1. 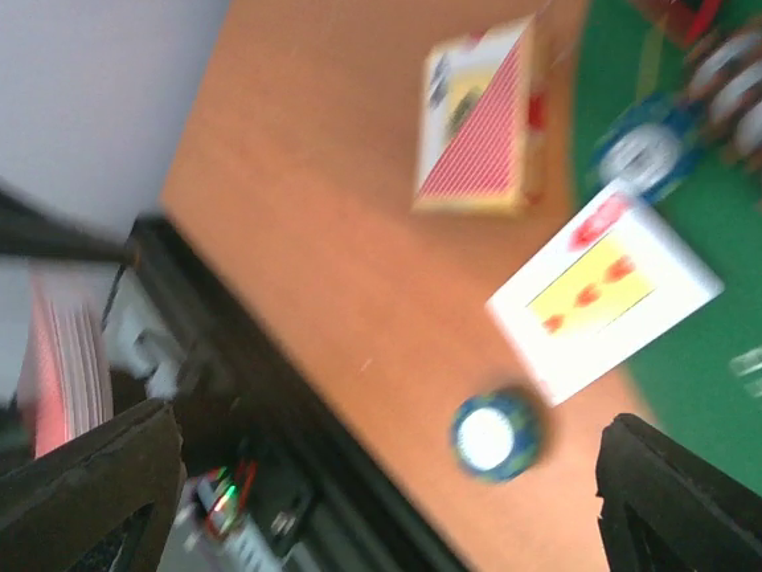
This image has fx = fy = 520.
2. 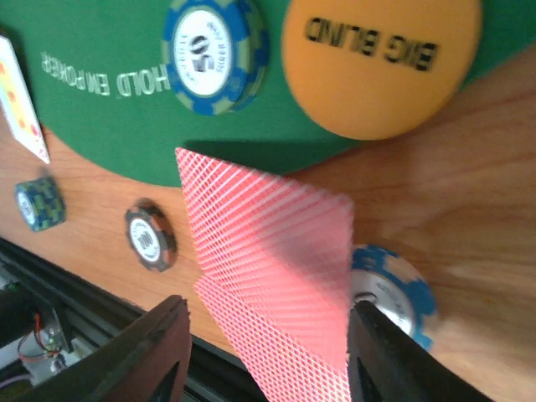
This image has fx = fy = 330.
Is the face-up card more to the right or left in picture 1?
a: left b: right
b

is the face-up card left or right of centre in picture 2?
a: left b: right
a

